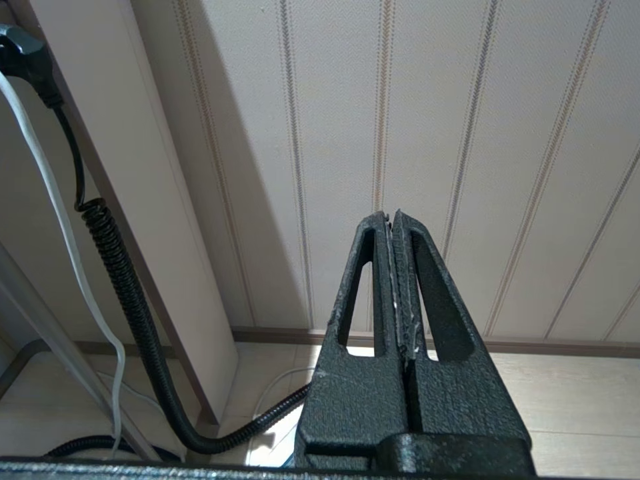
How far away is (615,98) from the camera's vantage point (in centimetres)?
52.3

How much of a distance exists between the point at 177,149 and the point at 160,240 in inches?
5.92

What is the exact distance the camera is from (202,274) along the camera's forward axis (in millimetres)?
751

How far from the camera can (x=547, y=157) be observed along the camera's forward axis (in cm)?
59.0

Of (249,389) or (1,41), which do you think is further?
(249,389)

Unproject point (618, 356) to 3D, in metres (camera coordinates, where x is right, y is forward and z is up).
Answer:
(0.628, 0.849, -0.245)

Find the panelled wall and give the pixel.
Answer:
(523, 134)

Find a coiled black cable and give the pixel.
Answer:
(123, 280)

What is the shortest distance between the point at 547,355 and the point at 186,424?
2.353 ft

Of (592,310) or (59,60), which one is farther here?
(592,310)

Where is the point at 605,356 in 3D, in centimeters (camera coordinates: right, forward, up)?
(60.3, 85.4, -24.6)

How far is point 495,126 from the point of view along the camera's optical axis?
57.0cm

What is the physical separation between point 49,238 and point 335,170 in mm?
527

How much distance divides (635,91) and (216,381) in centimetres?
80.7

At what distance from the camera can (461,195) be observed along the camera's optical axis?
65.1cm

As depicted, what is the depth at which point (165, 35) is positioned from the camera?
0.54 meters

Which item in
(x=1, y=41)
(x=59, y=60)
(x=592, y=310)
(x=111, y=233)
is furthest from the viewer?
(x=592, y=310)

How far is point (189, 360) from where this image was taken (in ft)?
2.28

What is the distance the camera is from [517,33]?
490 mm
